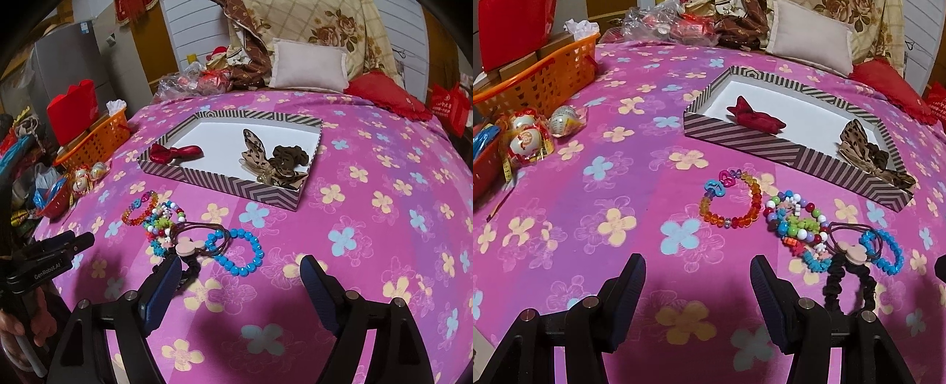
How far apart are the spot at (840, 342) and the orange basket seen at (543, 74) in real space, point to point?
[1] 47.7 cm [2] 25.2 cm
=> 1
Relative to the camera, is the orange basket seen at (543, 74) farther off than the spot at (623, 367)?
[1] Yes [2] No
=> 1
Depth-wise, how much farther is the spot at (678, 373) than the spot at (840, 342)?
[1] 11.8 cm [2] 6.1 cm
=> 2
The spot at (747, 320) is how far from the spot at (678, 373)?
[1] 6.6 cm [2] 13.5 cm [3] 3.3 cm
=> 1
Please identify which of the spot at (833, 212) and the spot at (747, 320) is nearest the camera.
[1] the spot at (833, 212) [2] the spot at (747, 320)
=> 2
